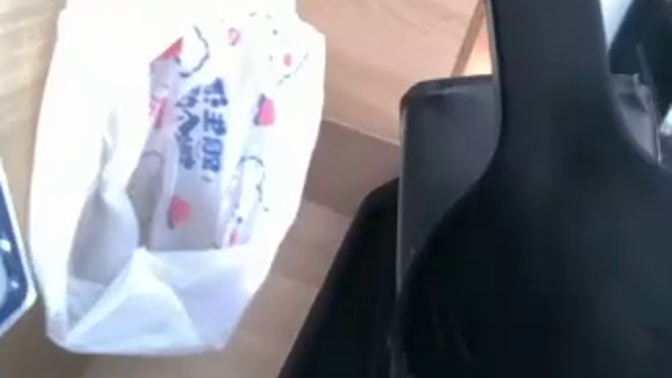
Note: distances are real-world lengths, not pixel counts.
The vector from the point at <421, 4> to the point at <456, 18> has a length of 4.9 cm.
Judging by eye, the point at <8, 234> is 37.6 cm from the camera.
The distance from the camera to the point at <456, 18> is 83.7 cm.
